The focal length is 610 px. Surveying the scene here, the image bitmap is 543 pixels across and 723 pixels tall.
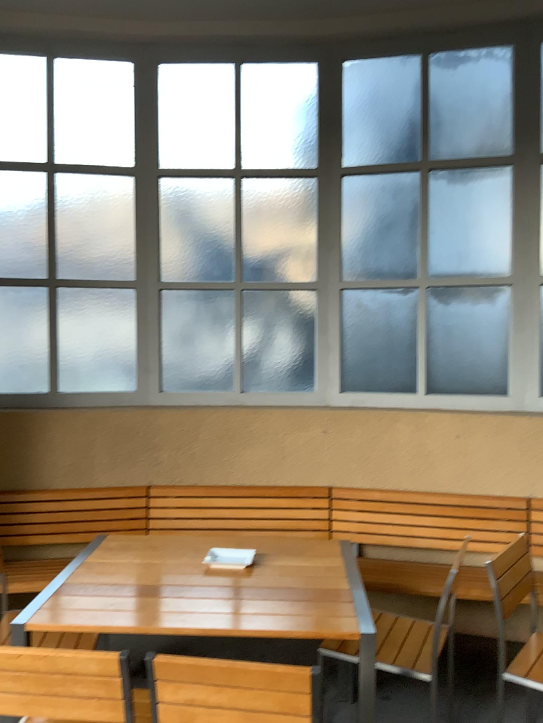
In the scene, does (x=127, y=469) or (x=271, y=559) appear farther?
(x=127, y=469)

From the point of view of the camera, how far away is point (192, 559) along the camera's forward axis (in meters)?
2.56

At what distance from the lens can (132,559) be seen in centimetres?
256

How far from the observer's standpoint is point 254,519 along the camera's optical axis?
354cm

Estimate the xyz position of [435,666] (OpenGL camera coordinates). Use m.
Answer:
(0.85, -1.61, -3.10)

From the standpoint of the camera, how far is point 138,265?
3.75 meters

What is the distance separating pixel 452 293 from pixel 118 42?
8.23ft

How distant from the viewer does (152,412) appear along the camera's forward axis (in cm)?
367

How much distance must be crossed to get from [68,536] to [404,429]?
6.72 ft

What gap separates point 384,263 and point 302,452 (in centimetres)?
126

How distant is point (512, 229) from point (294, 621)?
2.59 m

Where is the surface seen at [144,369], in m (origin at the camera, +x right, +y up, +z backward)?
(-0.78, -0.10, -3.76)

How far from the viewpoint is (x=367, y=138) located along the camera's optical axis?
372 cm

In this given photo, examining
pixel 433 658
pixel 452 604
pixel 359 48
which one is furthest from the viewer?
pixel 359 48

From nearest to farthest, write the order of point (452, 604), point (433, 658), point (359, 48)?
1. point (433, 658)
2. point (452, 604)
3. point (359, 48)

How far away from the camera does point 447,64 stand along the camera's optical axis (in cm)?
357

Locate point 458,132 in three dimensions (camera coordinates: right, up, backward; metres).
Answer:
(1.11, 1.31, -3.59)

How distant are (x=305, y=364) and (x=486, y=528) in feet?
4.60

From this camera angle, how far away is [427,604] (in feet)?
11.2

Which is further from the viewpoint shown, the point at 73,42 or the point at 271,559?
the point at 73,42

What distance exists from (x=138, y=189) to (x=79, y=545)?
215 cm

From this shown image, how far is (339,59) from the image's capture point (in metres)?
3.69
